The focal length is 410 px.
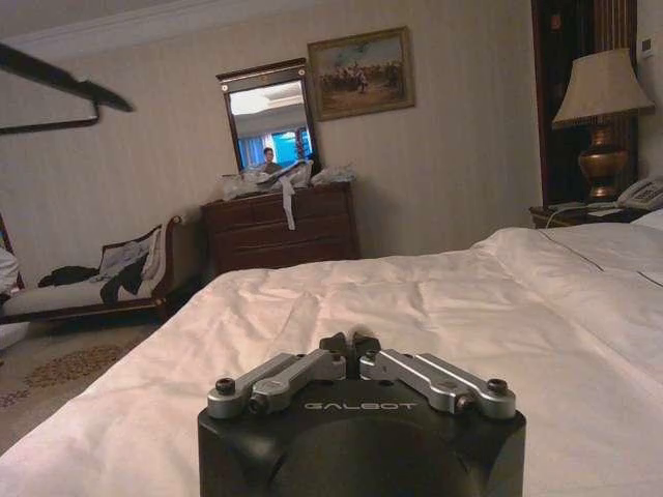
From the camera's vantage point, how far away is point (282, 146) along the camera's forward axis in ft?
11.414

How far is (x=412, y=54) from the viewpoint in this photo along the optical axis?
10.786 feet

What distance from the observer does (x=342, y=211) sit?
3085mm

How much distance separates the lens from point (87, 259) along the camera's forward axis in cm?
387.8

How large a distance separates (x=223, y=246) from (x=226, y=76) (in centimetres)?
143.7

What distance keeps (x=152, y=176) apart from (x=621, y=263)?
359.6 centimetres

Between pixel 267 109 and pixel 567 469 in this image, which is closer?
pixel 567 469

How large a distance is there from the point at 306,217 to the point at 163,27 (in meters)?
2.049

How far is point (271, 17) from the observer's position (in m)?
3.309

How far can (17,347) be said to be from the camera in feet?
10.766

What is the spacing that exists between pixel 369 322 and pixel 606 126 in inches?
74.23

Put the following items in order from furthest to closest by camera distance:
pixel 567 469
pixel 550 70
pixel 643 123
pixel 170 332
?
pixel 550 70
pixel 643 123
pixel 170 332
pixel 567 469

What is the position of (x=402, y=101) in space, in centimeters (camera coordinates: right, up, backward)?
(63.5, 124.3, -336.6)

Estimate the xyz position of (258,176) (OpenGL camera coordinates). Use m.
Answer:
(-0.536, 0.593, -3.225)

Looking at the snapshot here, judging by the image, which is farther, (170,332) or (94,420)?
(170,332)

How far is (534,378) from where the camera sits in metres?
0.639

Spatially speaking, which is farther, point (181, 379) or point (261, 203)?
point (261, 203)

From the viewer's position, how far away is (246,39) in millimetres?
3359

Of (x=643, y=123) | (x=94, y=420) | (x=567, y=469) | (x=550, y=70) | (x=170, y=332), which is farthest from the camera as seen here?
(x=550, y=70)

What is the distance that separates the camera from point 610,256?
104.9 centimetres

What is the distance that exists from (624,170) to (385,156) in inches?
69.50

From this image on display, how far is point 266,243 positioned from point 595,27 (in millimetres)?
2535

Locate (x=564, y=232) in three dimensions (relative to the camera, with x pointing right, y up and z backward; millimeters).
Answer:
(801, 63, -1355)
